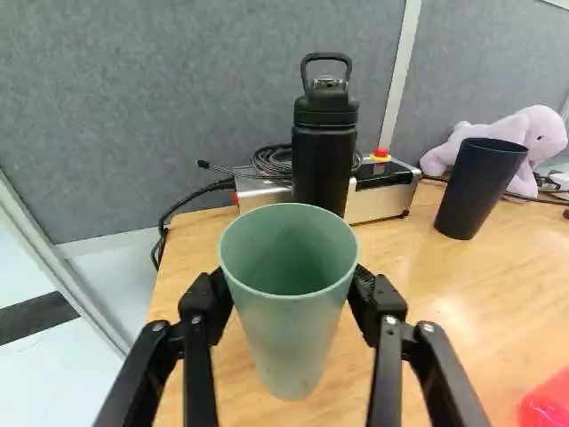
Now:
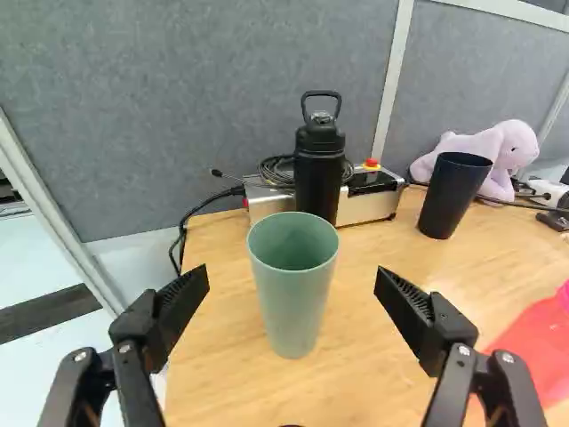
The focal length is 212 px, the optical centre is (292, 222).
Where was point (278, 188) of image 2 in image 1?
[274, 179]
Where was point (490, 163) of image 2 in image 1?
[524, 149]
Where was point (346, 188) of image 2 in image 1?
[353, 179]
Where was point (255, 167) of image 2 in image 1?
[248, 158]
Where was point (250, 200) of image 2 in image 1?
[240, 194]
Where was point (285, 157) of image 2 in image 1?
[284, 147]
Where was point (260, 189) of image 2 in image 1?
[252, 180]
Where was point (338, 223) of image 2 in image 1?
[343, 222]
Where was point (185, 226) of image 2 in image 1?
[166, 225]
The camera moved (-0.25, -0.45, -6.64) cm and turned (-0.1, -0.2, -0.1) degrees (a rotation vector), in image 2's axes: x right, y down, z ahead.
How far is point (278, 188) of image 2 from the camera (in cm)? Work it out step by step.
In image 1: (274, 179)
Lens distortion: small
With the camera's turn undone = (274, 179) rotated by (0.1, 0.2, 0.1) degrees = (275, 179)
Parallax in y = 179 - 188 = -9 px, too small to triangulate
Depth by eye ≈ 43.9 cm
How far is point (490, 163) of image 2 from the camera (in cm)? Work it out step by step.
In image 1: (524, 149)
Lens distortion: too large to triangulate
Depth by eye ≈ 38.5 cm
